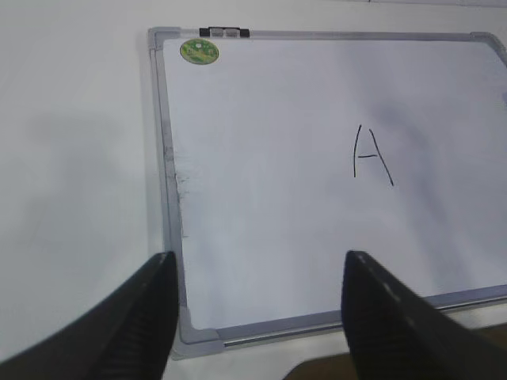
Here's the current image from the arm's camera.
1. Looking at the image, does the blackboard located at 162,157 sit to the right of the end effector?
No.
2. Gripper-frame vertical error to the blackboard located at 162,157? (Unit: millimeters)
Down 68 mm.
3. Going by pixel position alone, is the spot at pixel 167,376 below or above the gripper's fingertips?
Below.
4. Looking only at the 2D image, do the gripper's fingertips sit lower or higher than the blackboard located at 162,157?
Lower.
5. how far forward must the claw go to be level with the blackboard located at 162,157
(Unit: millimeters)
326 mm.
